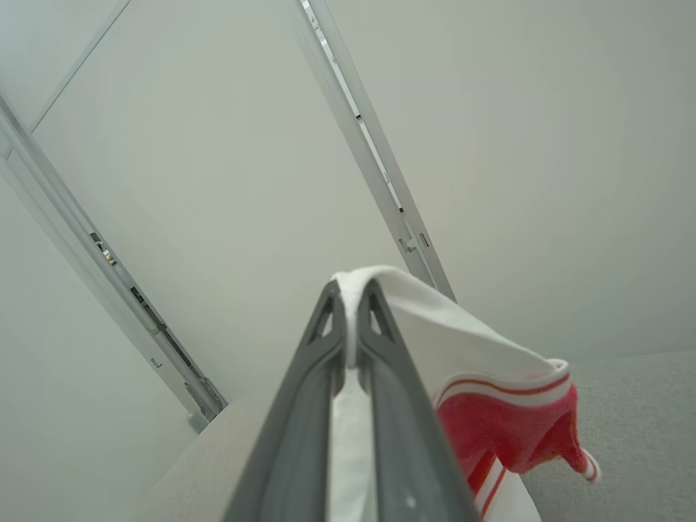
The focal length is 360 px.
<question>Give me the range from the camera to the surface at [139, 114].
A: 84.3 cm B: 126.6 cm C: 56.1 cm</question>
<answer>A</answer>
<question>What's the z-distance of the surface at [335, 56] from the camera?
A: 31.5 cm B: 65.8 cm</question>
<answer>B</answer>
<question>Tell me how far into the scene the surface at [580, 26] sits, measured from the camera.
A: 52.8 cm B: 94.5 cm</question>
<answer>A</answer>
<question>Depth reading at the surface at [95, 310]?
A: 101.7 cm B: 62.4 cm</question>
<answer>A</answer>
